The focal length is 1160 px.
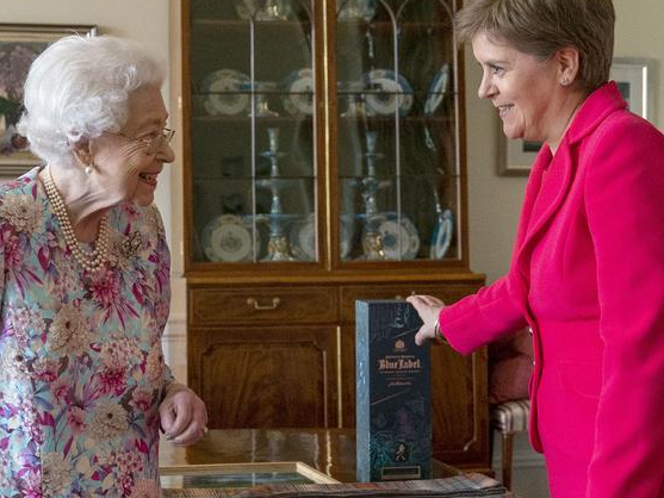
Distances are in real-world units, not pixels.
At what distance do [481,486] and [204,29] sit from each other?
3.02 metres

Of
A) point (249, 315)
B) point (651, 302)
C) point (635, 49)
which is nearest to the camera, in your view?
point (651, 302)

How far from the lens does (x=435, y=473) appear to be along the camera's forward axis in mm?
2256

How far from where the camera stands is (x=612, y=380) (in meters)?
1.47

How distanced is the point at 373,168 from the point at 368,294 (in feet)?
1.78

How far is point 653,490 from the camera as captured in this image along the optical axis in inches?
57.6

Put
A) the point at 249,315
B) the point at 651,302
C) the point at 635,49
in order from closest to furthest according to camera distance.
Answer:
1. the point at 651,302
2. the point at 249,315
3. the point at 635,49

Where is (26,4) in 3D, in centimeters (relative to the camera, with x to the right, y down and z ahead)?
(-128, -102, 482)

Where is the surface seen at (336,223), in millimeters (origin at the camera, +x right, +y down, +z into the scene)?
(19, -104, 4695)

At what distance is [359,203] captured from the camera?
15.7ft

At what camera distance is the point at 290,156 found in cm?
473

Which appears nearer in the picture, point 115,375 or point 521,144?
point 115,375

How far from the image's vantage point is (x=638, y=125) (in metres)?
1.52

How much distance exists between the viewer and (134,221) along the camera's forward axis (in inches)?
70.4

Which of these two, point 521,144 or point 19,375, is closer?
point 19,375

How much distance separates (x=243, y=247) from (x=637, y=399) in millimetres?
3365

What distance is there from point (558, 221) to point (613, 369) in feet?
0.77

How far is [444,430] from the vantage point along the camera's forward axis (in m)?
4.74

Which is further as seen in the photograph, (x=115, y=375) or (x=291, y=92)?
(x=291, y=92)

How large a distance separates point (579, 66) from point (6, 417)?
0.94 meters

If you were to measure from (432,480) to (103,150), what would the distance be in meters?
0.87

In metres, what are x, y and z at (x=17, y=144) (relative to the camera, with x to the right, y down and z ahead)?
(-1.30, -0.43, 4.76)

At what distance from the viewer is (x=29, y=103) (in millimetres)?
1716
